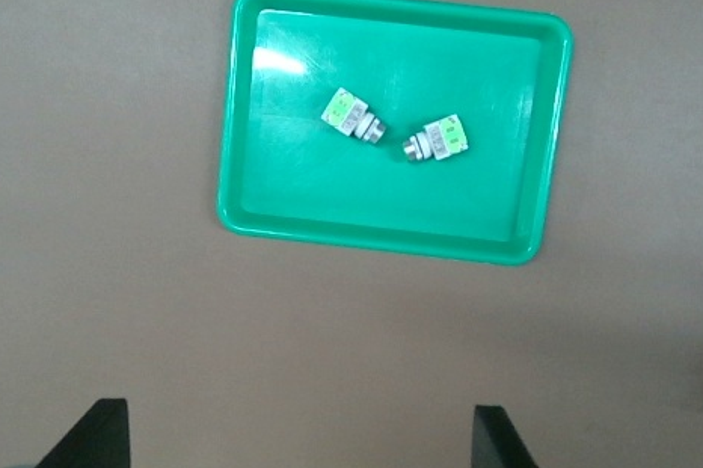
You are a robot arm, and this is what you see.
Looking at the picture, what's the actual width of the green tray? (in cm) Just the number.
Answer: 33.7
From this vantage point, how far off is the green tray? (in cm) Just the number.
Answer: 60.2
